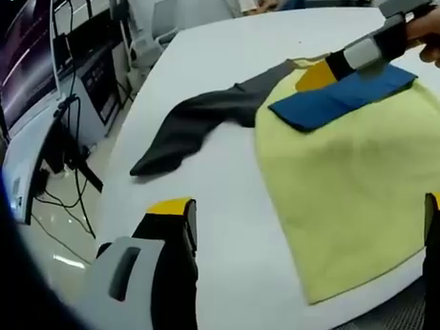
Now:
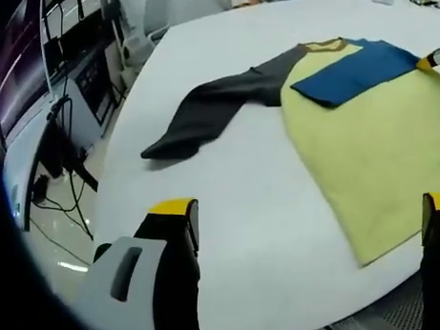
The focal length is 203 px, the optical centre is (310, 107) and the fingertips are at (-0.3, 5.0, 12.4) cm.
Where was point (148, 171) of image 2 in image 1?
[136, 184]
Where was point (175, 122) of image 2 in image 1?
[158, 137]
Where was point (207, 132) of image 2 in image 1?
[189, 146]
